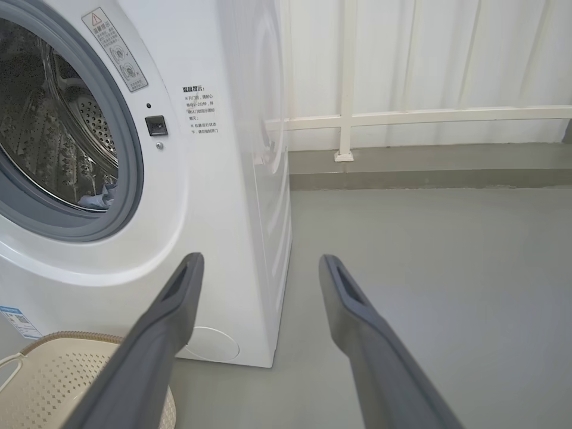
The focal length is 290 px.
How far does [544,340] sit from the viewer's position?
0.56 meters

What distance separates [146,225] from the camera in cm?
38.4

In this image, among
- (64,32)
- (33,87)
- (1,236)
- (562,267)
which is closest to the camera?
(64,32)

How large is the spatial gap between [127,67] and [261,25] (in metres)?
0.19

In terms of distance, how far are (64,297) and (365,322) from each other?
1.869 feet

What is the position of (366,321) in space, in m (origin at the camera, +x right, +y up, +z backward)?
(0.021, -0.028, -0.078)

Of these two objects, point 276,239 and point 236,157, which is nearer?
point 236,157

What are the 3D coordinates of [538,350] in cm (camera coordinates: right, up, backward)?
(44.9, -24.2, -54.3)

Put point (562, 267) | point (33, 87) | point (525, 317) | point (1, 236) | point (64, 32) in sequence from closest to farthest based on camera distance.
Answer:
point (64, 32)
point (1, 236)
point (33, 87)
point (525, 317)
point (562, 267)

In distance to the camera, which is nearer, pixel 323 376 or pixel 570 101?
pixel 323 376

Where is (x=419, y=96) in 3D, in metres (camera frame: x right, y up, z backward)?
(0.469, 0.414, -1.064)

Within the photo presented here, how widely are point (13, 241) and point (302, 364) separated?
0.55 meters

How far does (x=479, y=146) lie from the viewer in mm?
1190

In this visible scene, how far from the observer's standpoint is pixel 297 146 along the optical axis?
119.8 cm

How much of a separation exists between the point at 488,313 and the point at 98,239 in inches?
29.17

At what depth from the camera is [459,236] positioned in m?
0.84

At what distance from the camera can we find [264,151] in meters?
0.42

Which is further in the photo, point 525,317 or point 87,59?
point 525,317

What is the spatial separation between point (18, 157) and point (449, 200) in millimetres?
1143

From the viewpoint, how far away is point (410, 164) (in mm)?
1093

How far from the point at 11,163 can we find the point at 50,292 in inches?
9.14

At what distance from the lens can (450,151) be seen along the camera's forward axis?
116.4cm

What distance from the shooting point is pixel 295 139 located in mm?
1173
